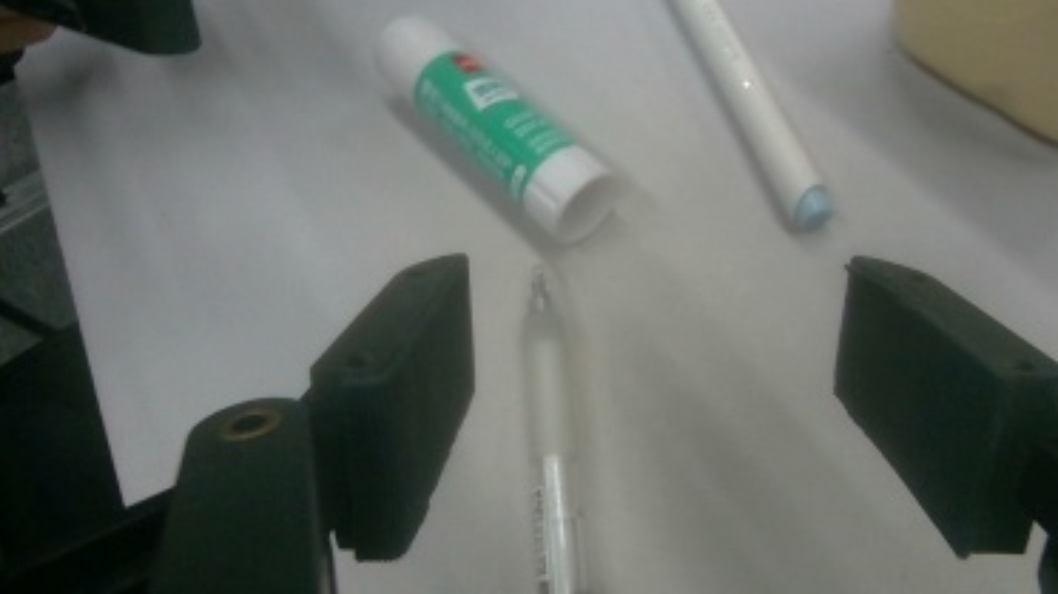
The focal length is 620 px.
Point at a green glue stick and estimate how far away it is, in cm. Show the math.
Pixel: (553, 174)
Edges: (471, 151), (519, 95)
Span in the image = sqrt((519 - 471)^2 + (151 - 95)^2) = 74 px
Physical span ≈ 2.2 cm
Distance from the camera = focal length * physical span / span in the image = 620 * 2.2 / 74 = 18.4 cm
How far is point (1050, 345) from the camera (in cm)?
15.7
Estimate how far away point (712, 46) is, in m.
0.20
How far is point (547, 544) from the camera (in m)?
0.15
